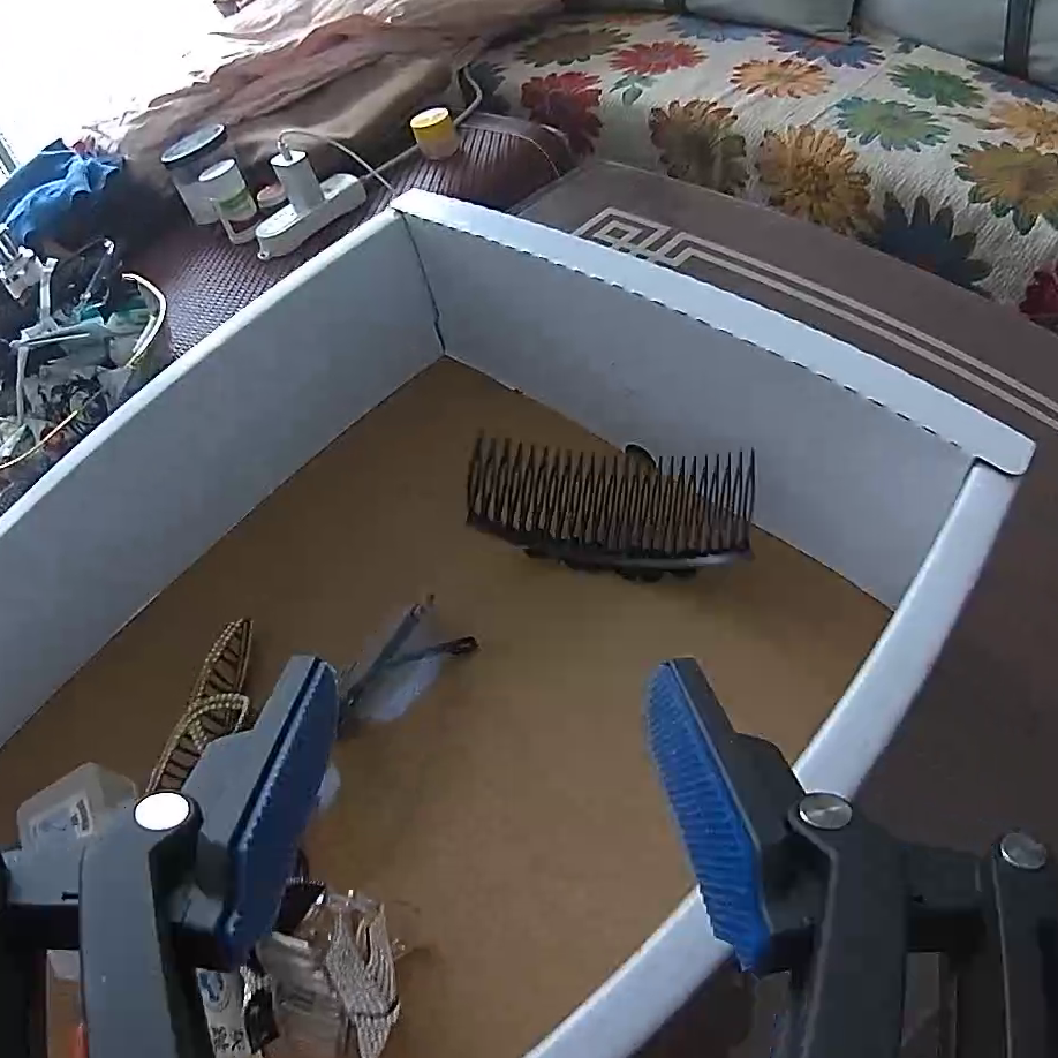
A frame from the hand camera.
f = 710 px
**Question:** What is the depth value of the object at x=614, y=507 in centimetres? Leave out the unit.
**Answer:** 31.6

**Question:** What is the real-world size of the object at x=614, y=507 at its longest in centimetres? Leave out the unit.
**Answer:** 13.4

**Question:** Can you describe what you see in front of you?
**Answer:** Your two blue-padded gripper fingers reach into an open white box with a brown bottom. Inside are a dark hair comb, a beaded-looking brown item, a small clear plastic packet and some other small things. Beyond the box are containers, a power strip, a pile of clutter and a floral-patterned fabric.

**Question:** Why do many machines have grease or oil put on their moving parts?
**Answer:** It reduces friction, so the parts move smoothly and wear out more slowly.

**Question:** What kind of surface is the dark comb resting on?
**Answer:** It is resting on the plain brown bottom of an open box.

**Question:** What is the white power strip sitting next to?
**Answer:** It is next to some lidded containers, just outside the box.

